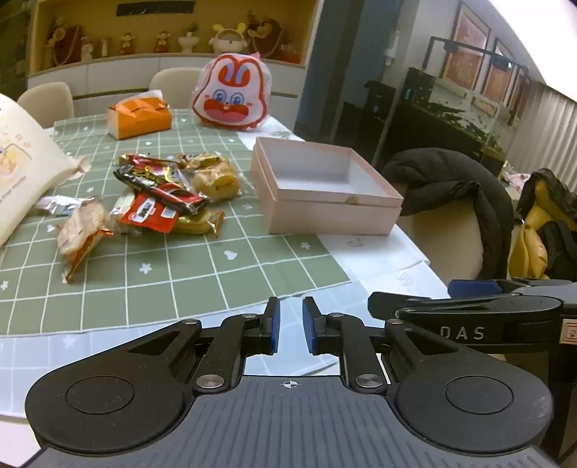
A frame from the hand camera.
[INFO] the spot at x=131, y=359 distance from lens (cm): 6.1
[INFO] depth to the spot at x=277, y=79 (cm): 139.3
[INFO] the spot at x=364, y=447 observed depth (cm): 4.0
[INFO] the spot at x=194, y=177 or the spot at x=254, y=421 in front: spot at x=254, y=421
